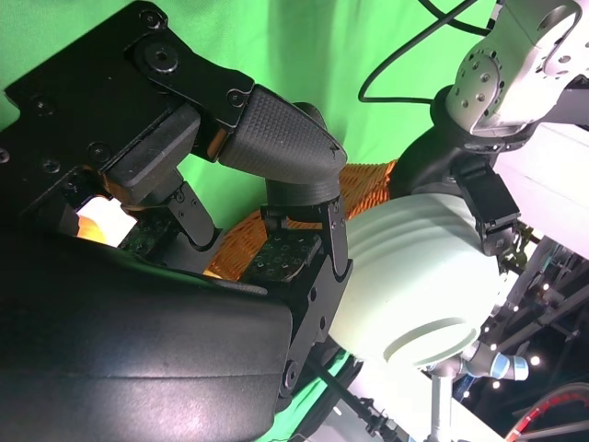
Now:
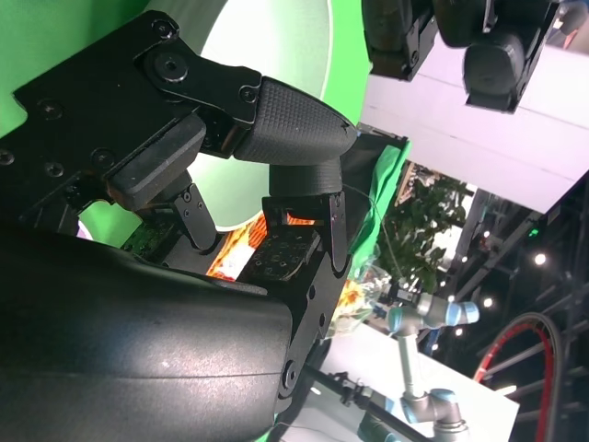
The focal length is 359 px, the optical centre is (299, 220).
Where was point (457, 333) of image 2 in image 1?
[494, 386]
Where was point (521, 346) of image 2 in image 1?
[567, 418]
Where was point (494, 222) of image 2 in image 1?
[557, 275]
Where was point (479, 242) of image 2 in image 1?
[535, 294]
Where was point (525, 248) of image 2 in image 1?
[587, 311]
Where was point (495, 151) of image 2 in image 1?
[574, 201]
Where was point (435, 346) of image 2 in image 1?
[467, 394]
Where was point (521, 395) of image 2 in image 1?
out of view
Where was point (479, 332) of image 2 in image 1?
[518, 390]
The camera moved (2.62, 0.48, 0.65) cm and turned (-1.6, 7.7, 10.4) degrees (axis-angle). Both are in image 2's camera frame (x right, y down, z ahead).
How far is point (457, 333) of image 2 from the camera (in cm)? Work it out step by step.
Match in image 1: (494, 386)
Lens distortion: small
Corrected for the turn = (494, 386) rotated by (1.6, -7.7, -10.4) degrees = (457, 333)
Parallax in x = 457 - 457 = 0 px, too small to triangulate
Depth by eye ~ 527.5 cm
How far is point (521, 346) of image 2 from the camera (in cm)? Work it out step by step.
Match in image 1: (567, 418)
Lens distortion: small
Corrected for the turn = (567, 418) rotated by (1.6, -7.7, -10.4) degrees = (522, 346)
Parallax in x = 522 - 521 = 1 px, too small to triangulate
Depth by eye ~ 460.4 cm
